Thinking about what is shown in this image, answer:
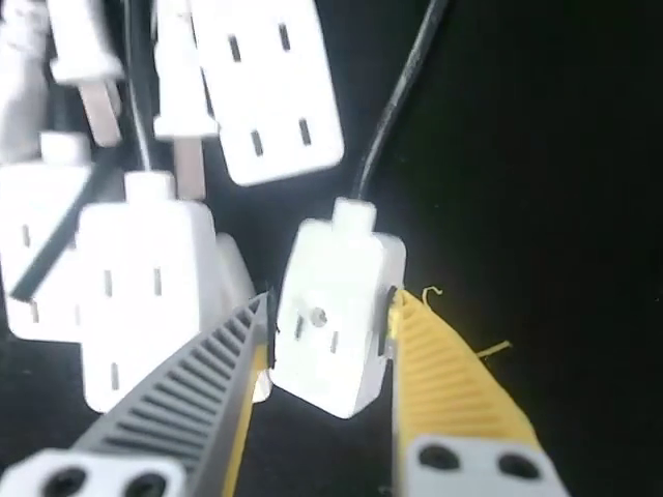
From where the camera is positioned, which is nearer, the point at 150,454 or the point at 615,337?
the point at 150,454

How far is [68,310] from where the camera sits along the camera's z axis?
5.28 inches

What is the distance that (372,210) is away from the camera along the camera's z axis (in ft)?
0.439

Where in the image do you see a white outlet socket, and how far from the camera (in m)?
(337, 341), 0.137 m

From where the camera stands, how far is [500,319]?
15.6 centimetres

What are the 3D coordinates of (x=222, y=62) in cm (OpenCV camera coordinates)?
(-2.5, -4.6, 12.2)

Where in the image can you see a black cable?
(400, 103)

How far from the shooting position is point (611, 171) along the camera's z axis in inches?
5.67

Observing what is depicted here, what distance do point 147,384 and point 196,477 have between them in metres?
0.025

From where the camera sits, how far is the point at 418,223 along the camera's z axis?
14.8 centimetres

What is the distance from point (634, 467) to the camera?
171 mm

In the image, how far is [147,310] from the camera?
0.398ft

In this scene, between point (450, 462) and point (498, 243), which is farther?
point (498, 243)

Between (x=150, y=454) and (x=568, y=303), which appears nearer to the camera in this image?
(x=150, y=454)

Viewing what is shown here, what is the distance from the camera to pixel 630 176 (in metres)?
0.144

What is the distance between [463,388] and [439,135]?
79mm

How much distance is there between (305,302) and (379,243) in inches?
1.13

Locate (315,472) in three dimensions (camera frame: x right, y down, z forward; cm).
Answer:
(-0.2, 8.3, 17.2)

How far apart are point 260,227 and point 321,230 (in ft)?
0.073
